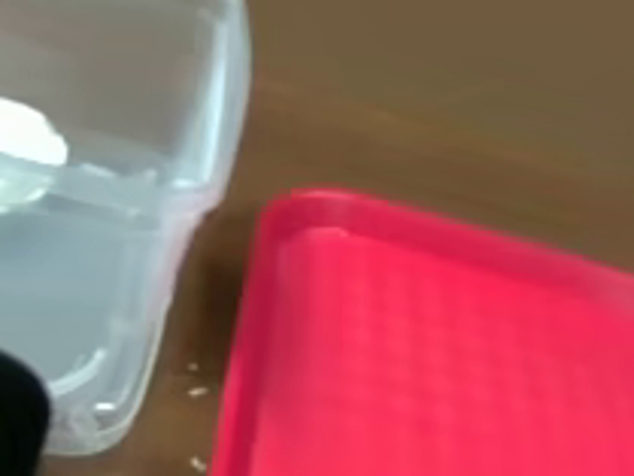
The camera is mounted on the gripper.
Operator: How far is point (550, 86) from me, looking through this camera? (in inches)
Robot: The range from the camera to point (550, 86) is 23.8 inches.
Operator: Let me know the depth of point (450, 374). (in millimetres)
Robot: The estimated depth of point (450, 374) from the camera is 410 millimetres.
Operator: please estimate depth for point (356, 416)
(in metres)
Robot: Point (356, 416) lies at roughly 0.373 metres from the camera.
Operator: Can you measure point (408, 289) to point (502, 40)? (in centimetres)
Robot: distance from point (408, 289) to point (502, 40) is roughly 20.8 centimetres
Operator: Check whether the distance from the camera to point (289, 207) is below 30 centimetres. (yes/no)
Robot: No
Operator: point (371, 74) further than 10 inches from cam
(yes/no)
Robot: Yes
